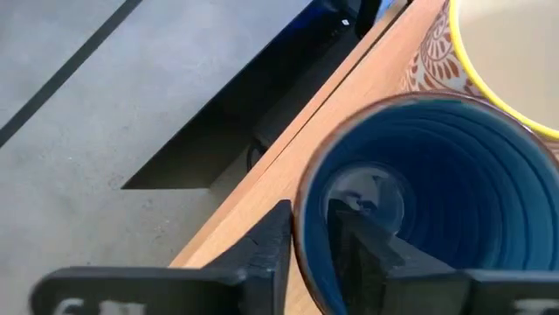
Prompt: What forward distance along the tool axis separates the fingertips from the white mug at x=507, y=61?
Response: 11.2cm

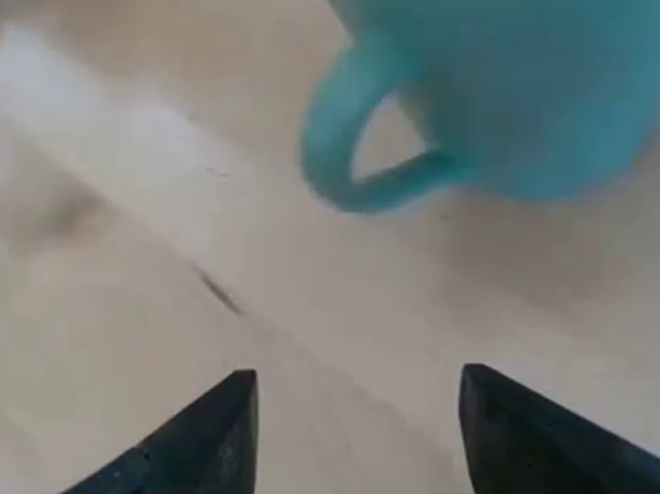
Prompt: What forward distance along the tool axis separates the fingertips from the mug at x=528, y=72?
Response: 3.2cm

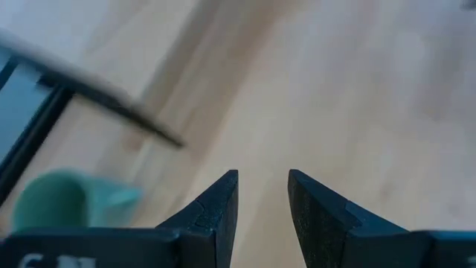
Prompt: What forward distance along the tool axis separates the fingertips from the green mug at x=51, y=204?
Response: 14.7cm

